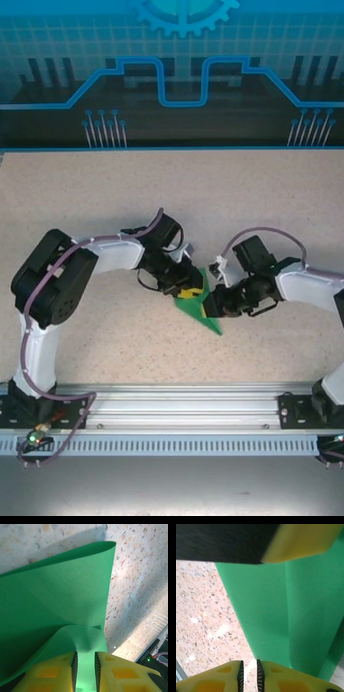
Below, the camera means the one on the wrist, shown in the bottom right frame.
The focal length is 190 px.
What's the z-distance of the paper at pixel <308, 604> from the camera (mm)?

101

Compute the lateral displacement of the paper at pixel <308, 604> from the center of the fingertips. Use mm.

right by 32

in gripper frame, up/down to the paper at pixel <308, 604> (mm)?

up by 26

